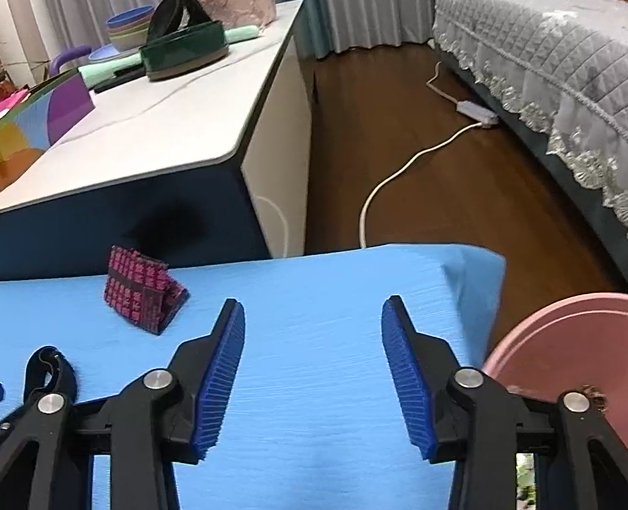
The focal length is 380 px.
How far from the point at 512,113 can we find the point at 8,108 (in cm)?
103.4

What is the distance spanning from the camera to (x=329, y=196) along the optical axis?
899 mm

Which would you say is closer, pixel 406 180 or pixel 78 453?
pixel 78 453

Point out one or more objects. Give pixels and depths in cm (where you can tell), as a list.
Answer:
- colourful box (2, 140): 30.4 cm
- white cable (390, 179)
- white-topped cabinet (166, 135): 30.6 cm
- grey quilted sofa (617, 93): 39.1 cm

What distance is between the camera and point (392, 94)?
1312 millimetres

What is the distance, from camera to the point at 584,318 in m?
0.26

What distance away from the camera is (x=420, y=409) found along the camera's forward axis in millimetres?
77

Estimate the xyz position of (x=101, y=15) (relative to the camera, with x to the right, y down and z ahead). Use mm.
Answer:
(-1263, -1372, 1605)

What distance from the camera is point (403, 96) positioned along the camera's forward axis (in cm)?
127.9

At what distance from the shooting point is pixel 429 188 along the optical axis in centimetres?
84.8

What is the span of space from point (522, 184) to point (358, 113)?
2.135 feet

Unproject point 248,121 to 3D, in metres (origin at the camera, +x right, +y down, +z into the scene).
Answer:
(-0.055, -0.109, 0.293)

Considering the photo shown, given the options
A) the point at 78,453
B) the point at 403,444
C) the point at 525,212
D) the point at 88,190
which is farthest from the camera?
the point at 525,212

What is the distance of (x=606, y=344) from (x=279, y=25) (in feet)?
2.50

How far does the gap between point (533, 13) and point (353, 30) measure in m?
1.43

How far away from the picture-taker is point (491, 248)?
26.76 inches

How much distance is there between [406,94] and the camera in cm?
129.4

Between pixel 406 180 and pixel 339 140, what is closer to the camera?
pixel 406 180
